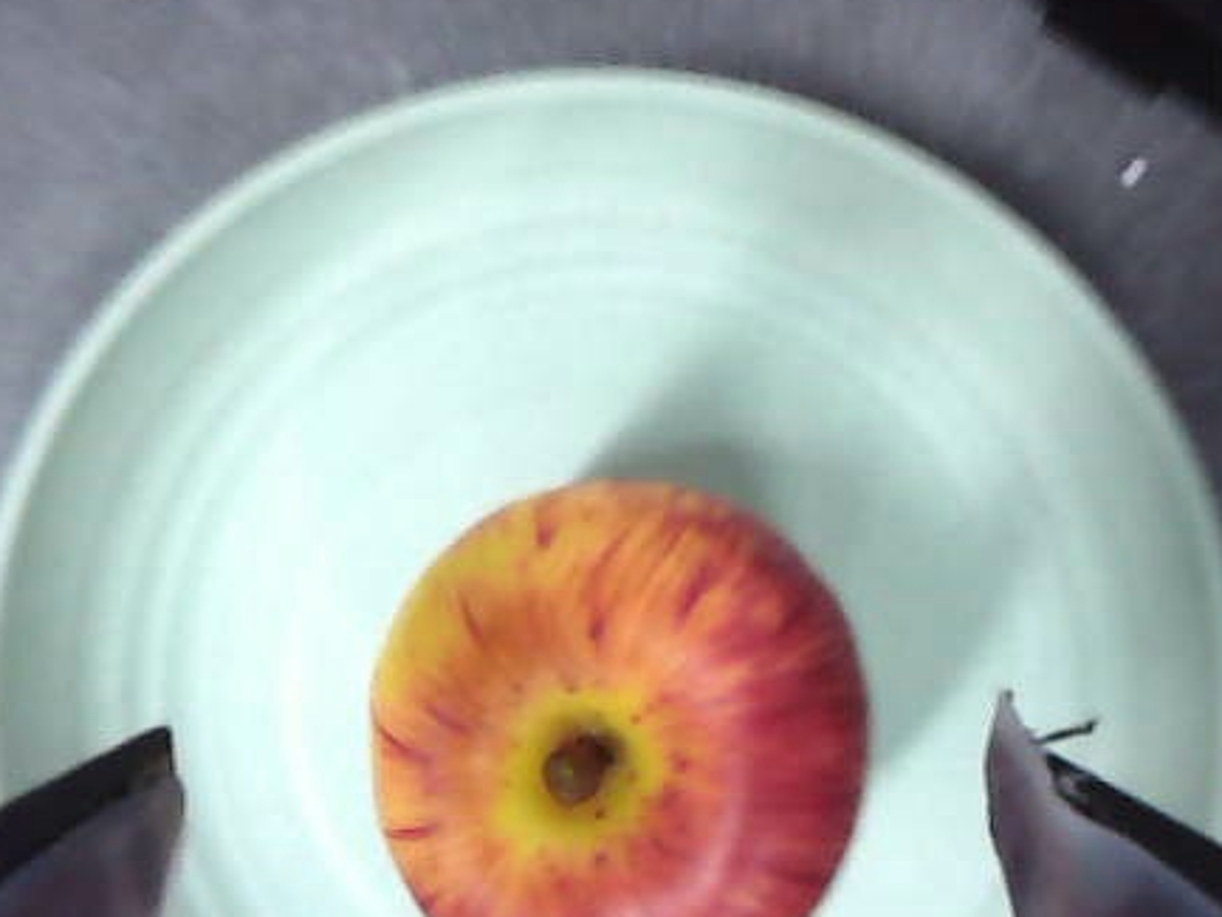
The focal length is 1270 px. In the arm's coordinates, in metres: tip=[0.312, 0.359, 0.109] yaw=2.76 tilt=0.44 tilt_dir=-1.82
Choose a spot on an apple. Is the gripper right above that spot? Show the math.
Apple: pixel (619, 698)
Where the gripper would land: (604, 741)
Offset right in the image: about 0.001 m
Offset up in the image: about 0.005 m
Image right, in the arm's axes = (cos(yaw), sin(yaw)) = (cos(2.76), sin(2.76)) = (-0.928, 0.372)
Image up, in the arm's axes = (-sin(yaw), cos(yaw)) = (-0.372, -0.928)
Move = offset right * image right + offset up * image up = 0.001 * (-0.928, 0.372) + 0.005 * (-0.372, -0.928) = (-0.003, -0.004) m
Goal = tip + move = (0.312, 0.359) + (-0.003, -0.004) = (0.309, 0.355) m
Length of the move = sqrt((-0.003)^2 + (-0.004)^2) = 0.005 m
Lined up (within 0.02 m)? 0.005 < 0.02, so yes
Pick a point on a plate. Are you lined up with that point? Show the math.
Plate: pixel (520, 283)
Where the gripper would land: (604, 741)
Offset right in the image: about -0.019 m
Offset up in the image: about 0.072 m
Image right, in the arm's axes = (cos(yaw), sin(yaw)) = (cos(2.76), sin(2.76)) = (-0.928, 0.372)
Image up, in the arm's axes = (-sin(yaw), cos(yaw)) = (-0.372, -0.928)
Move = offset right * image right + offset up * image up = -0.019 * (-0.928, 0.372) + 0.072 * (-0.372, -0.928) = (-0.009, -0.074) m
Goal = tip + move = (0.312, 0.359) + (-0.009, -0.074) = (0.303, 0.285) m
Length of the move = sqrt((-0.009)^2 + (-0.074)^2) = 0.075 m
Lined up (within 0.02 m)? 0.075 >= 0.02, so no
